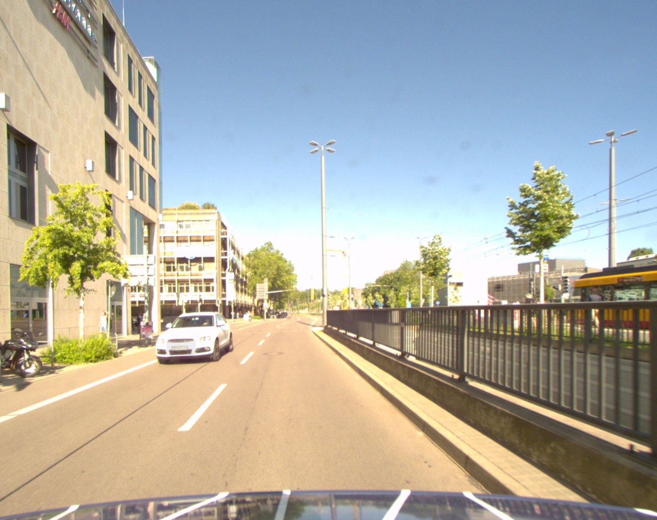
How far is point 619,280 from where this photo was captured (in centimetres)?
2056

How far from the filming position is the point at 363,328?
35.7 ft

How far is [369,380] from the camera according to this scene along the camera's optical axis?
737 cm

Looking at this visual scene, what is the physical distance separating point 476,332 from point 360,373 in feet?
14.4

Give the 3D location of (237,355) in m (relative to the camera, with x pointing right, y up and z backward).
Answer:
(-3.59, -3.67, -12.98)

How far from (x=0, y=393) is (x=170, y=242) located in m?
63.6

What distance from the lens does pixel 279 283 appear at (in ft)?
250

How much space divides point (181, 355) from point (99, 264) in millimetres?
5843

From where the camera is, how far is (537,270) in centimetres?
1595

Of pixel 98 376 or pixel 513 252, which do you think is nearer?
pixel 98 376

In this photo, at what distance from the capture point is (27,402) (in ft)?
20.7

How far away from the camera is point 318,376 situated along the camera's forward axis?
28.1 ft

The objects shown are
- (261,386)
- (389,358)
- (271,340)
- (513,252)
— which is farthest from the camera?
(271,340)

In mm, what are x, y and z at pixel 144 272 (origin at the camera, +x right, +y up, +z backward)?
(-9454, -632, -17121)

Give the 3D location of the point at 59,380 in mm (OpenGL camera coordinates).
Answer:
(-7585, -3313, -8733)

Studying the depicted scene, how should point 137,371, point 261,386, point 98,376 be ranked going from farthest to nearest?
point 137,371, point 98,376, point 261,386

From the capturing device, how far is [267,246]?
79.5 metres

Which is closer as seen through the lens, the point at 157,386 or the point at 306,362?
the point at 157,386

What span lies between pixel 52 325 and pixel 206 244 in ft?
176

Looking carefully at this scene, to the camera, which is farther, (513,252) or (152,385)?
(513,252)

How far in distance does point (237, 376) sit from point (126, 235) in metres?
18.8

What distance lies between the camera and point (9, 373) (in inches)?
319

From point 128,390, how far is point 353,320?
761 cm
